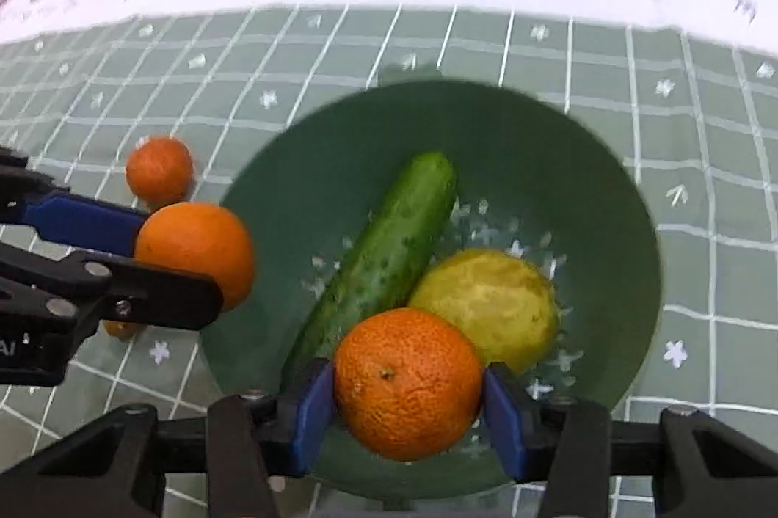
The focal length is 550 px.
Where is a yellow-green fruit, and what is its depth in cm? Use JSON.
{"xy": [489, 307], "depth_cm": 22.5}
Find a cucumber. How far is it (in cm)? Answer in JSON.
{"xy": [379, 263], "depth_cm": 25.3}
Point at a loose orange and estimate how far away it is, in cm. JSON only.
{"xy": [160, 169], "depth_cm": 33.1}
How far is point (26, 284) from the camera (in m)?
0.106
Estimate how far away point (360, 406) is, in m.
0.138
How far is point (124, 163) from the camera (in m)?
0.386
